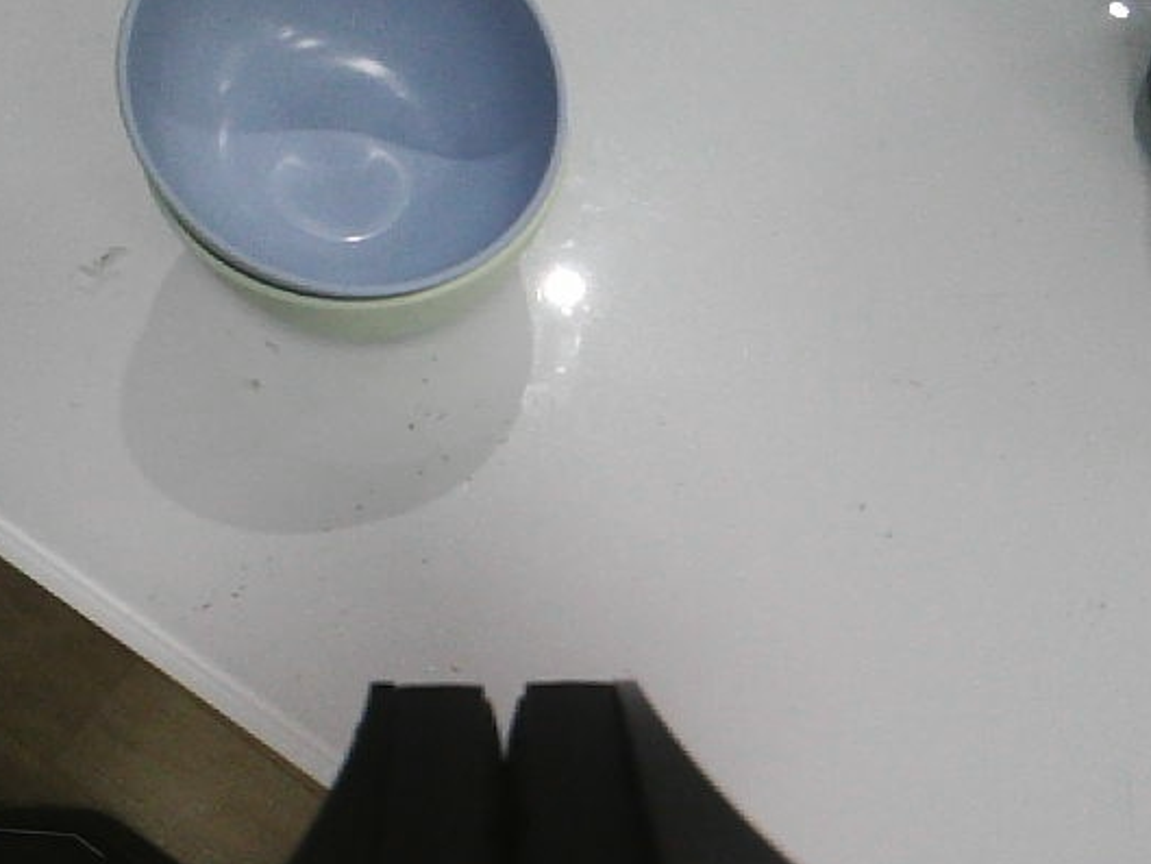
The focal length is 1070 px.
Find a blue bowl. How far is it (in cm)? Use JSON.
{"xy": [349, 136], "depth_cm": 38.4}
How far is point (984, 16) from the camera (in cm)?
44.5
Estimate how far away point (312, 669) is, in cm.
33.3
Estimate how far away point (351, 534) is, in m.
0.350
